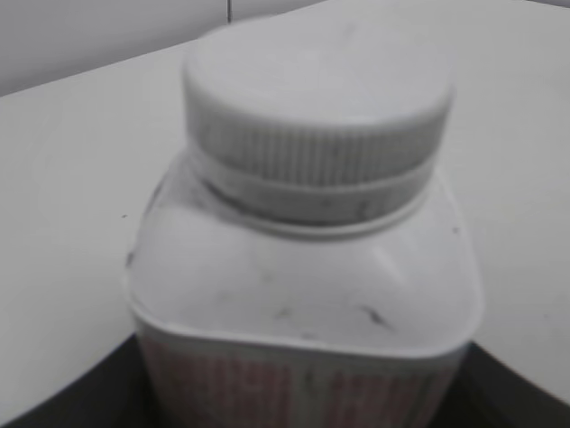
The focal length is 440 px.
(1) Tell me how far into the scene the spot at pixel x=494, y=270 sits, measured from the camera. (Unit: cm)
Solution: 20.6
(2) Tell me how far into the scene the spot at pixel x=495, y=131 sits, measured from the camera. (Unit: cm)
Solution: 31.6
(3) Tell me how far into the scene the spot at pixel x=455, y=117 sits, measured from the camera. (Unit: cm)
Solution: 31.9
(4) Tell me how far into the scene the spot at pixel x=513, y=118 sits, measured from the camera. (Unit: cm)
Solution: 33.8
